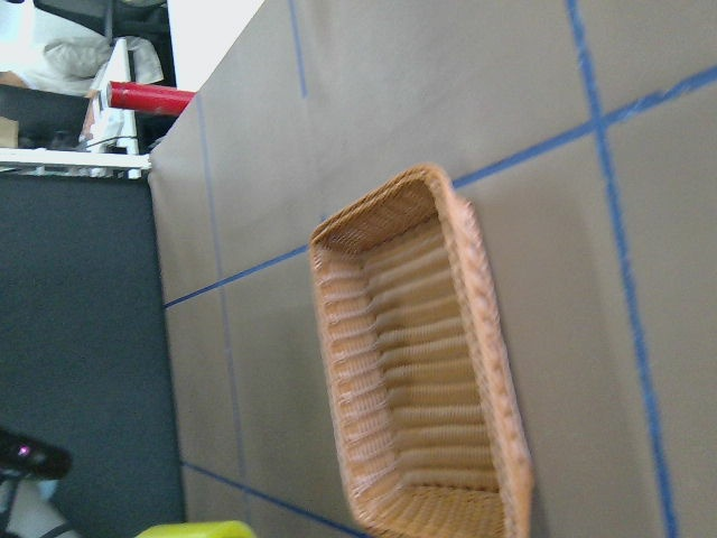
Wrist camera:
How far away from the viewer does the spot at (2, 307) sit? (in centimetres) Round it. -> around 119 centimetres
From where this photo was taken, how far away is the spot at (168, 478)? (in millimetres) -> around 1304 millimetres
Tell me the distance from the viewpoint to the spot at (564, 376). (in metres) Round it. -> around 0.44 metres
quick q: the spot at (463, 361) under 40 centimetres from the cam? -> nope
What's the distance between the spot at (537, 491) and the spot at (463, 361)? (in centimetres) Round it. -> around 13 centimetres
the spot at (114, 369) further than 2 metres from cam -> nope
